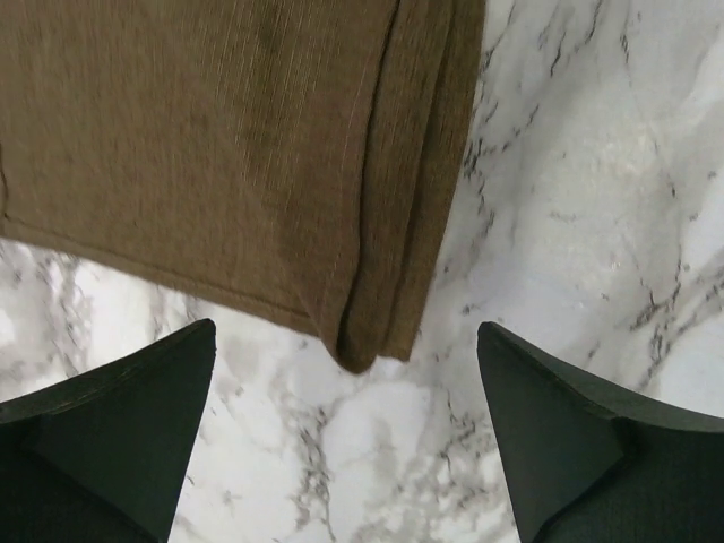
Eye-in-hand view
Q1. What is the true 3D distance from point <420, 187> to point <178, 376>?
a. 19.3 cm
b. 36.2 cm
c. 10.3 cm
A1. c. 10.3 cm

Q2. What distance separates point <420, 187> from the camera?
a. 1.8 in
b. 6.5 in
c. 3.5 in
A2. b. 6.5 in

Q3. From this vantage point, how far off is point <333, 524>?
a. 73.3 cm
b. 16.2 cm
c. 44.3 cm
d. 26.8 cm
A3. d. 26.8 cm

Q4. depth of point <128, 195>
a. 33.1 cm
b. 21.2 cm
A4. b. 21.2 cm

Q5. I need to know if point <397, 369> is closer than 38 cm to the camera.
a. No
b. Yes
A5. b. Yes

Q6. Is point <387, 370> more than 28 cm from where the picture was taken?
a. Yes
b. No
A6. b. No

